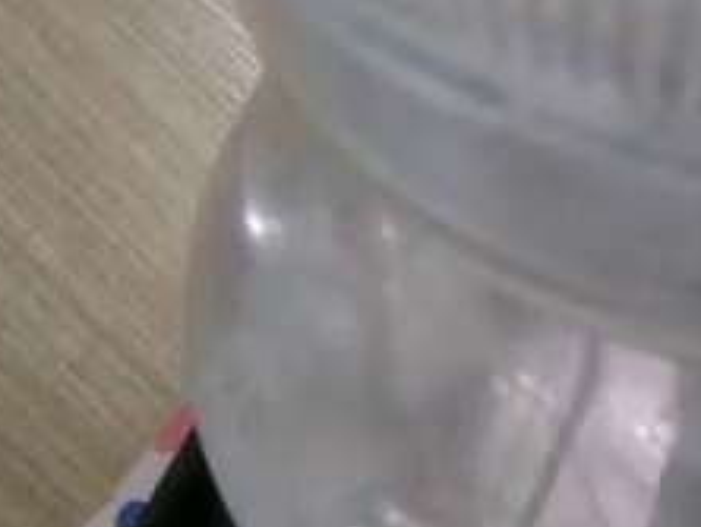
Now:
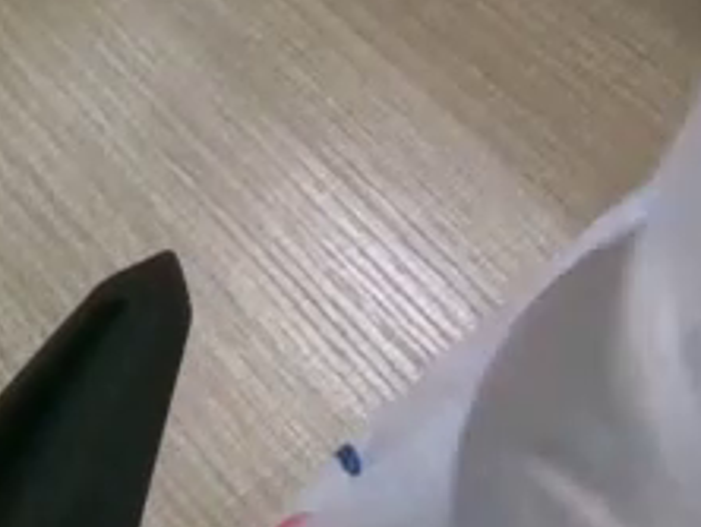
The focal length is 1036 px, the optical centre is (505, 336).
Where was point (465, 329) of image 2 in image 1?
hidden
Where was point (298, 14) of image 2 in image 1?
out of view
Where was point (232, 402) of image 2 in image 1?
[145, 191]
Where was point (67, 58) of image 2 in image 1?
out of view
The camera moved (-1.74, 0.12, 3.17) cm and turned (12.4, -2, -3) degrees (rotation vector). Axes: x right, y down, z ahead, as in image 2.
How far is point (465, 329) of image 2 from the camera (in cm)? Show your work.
In image 1: hidden, so can't triangulate
Depth by eye ~ 19.6 cm
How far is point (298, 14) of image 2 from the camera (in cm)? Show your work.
In image 1: out of view, so can't triangulate
Depth by eye ~ 22.4 cm
